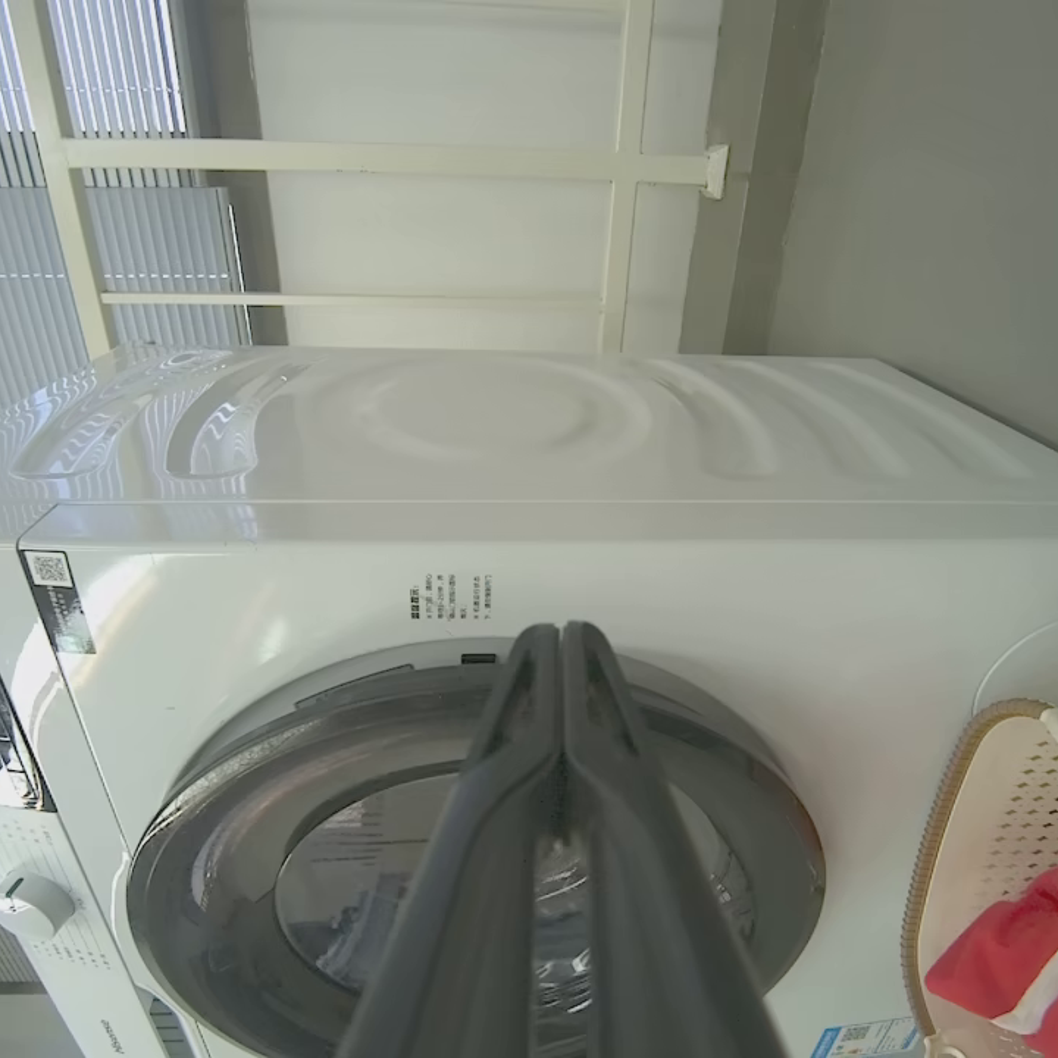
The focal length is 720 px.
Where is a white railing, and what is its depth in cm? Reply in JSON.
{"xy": [620, 166], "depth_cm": 98.7}
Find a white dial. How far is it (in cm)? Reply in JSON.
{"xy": [27, 905], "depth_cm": 45.1}
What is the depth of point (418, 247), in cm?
106.1
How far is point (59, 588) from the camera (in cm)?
36.3
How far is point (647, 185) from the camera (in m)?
1.053
